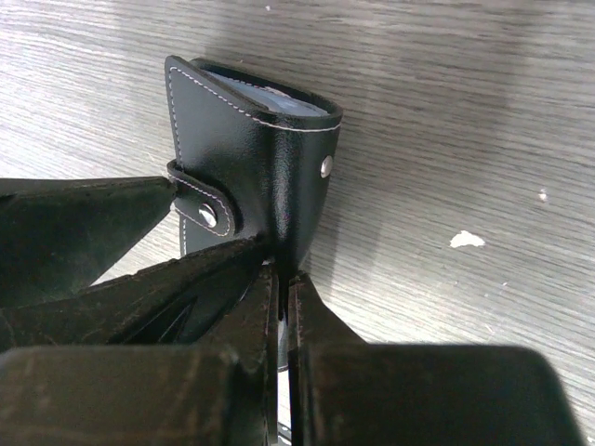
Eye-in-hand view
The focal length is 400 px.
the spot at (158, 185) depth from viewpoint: 15 cm
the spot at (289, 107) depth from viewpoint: 12 cm
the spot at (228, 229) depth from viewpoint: 15 cm
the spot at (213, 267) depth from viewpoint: 11 cm
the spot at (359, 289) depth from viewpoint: 17 cm
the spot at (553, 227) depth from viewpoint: 12 cm
